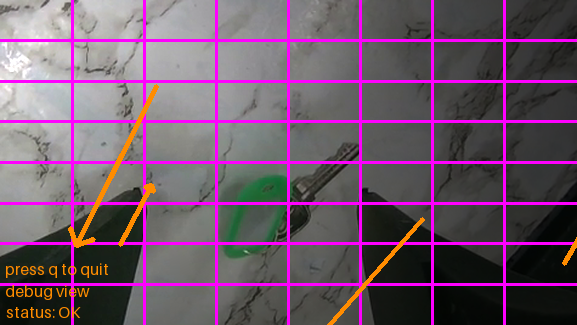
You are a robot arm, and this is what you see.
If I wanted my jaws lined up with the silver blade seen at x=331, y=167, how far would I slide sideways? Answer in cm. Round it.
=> Roughly 3 centimeters to the right.
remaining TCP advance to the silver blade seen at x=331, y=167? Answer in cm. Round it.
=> Estimated 4 centimeters.
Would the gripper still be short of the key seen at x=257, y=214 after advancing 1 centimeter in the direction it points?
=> Yes.
